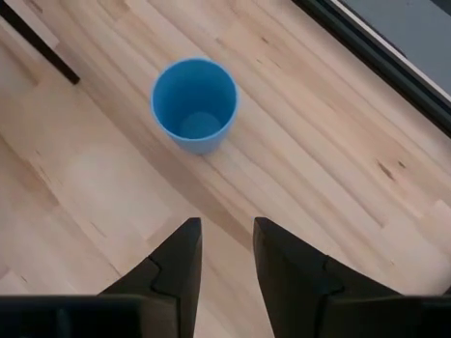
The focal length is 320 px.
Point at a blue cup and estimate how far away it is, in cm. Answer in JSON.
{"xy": [195, 96], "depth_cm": 34.8}
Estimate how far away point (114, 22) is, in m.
0.41
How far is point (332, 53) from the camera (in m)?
0.39
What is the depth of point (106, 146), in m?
0.38
